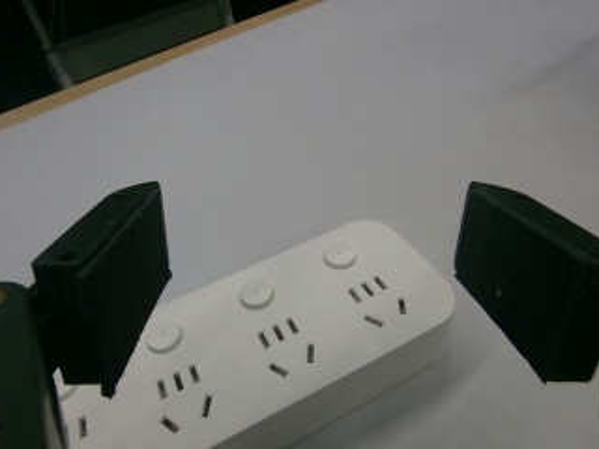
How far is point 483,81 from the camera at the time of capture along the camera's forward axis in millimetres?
363

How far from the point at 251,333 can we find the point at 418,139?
210 mm

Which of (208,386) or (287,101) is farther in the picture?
(287,101)

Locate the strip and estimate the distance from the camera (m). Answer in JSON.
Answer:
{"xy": [281, 345], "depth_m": 0.161}

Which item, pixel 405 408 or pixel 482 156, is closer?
pixel 405 408

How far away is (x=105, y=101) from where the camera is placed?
431mm

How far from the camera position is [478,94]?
1.142 feet

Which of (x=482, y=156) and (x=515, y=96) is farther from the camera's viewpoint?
(x=515, y=96)

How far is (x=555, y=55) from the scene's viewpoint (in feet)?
1.263

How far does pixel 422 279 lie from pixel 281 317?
6.2cm

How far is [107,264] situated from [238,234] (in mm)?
175

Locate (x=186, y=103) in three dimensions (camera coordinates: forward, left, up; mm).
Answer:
(404, 114, 121)

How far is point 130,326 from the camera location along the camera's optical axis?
0.088 m

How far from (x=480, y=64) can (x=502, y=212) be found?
1.184 feet

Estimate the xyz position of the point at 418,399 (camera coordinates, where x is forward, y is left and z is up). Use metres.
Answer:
(0.171, -0.049, -0.073)

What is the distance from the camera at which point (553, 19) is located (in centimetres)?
44.8

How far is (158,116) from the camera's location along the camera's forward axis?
1.281 feet

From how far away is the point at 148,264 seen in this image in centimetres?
9.7
